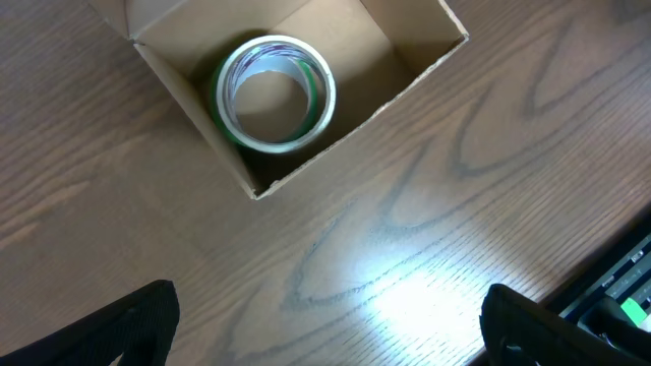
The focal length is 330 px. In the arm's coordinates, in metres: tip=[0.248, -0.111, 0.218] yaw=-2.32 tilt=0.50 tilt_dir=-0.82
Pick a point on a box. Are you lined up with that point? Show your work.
Box: at (382, 40)
Where the gripper would land: (316, 226)
Gap right in the picture ≈ 0.064 m
Gap up in the picture ≈ 0.187 m
Picture right, in the arm's axes = (cos(yaw), sin(yaw)) = (cos(-2.32), sin(-2.32)) = (-0.681, -0.732)
Picture up, in the arm's axes = (-sin(yaw), cos(yaw)) = (0.732, -0.681)
Move = gap right × picture right + gap up × picture up = 0.064 × (-0.681, -0.732) + 0.187 × (0.732, -0.681) = (0.093, -0.174) m
Target = tip + move = (0.248, -0.111) + (0.093, -0.174) = (0.341, -0.285) m
Length of the move = √(0.093² + (-0.174)²) = 0.197 m
Lined up (within 0.02 m)? 0.197 ≥ 0.02, so no
